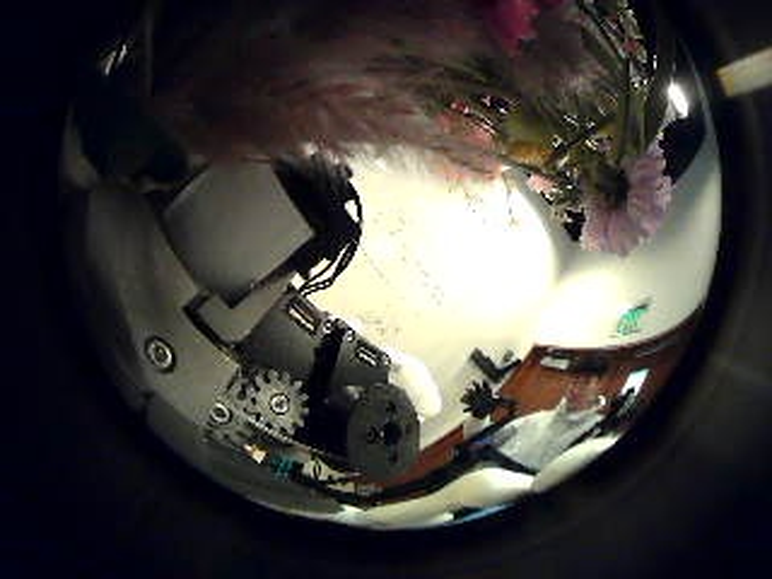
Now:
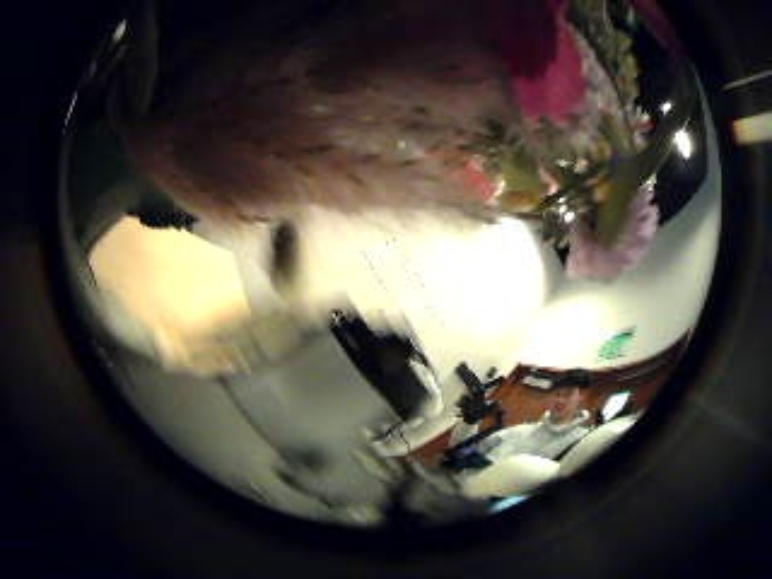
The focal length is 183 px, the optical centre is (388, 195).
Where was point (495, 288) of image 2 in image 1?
[502, 270]
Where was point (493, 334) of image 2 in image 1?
[504, 317]
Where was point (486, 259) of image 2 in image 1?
[490, 241]
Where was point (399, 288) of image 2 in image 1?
[402, 279]
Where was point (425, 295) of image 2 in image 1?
[430, 284]
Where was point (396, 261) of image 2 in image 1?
[397, 252]
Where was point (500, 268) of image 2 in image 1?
[506, 250]
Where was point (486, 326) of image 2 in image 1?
[495, 310]
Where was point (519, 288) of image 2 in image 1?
[528, 268]
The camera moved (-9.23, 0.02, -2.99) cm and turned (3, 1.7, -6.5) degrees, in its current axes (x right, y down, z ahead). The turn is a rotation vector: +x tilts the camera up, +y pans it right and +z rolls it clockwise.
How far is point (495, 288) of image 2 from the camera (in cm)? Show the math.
Match in image 1: (502, 270)
Lens distortion: too large to triangulate
Depth ≈ 141.5 cm
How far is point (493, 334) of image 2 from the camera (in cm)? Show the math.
Match in image 1: (504, 317)
Lens distortion: too large to triangulate
Depth ≈ 120.3 cm
